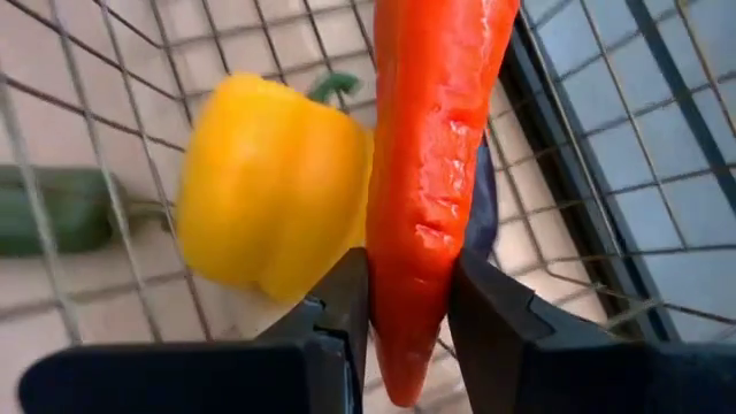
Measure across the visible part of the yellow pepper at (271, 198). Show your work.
Physical size ≈ 6.9 cm
Opposite edges: (262, 289), (284, 87)
Size in the image = √((284 - 262)² + (289 - 87)²) = 203 px
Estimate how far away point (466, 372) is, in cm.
8.6
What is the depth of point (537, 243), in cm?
20.8
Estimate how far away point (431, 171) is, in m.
0.09
